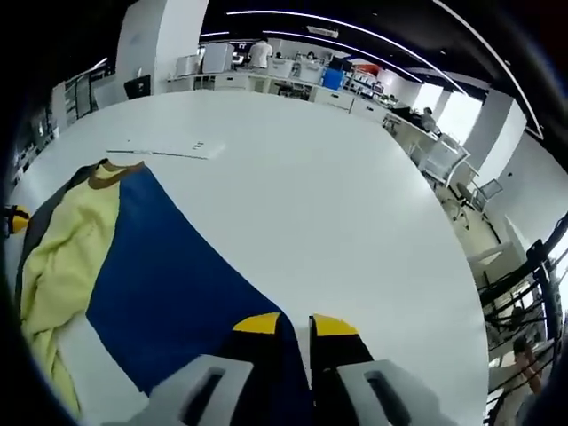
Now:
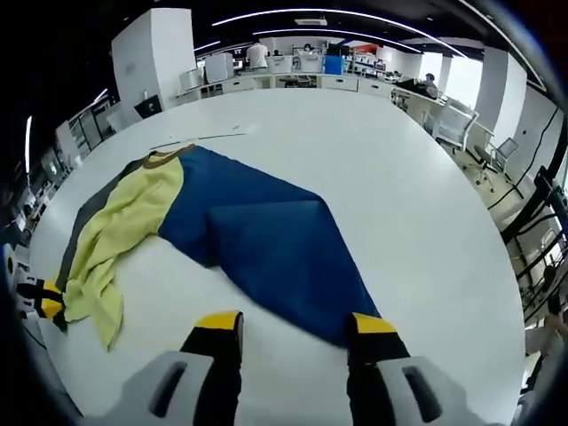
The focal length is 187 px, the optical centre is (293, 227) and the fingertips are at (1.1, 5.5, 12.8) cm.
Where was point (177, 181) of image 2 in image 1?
[107, 230]
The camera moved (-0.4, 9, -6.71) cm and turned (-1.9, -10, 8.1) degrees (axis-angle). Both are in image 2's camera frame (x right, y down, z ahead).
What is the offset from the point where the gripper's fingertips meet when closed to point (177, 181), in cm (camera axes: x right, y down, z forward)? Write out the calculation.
Same point in image 1: (107, 230)
Lens distortion: too large to triangulate
Estimated depth ~ 22.4 cm
Right of the camera ~ -16.6 cm
Down from the camera ~ -6.6 cm
Offset = (right, down, depth) - fingertips = (-16.6, -6.6, 22.4) - (1.1, 5.5, 12.8) = (-17.7, -12.1, 9.6) cm
Between the fingers? no
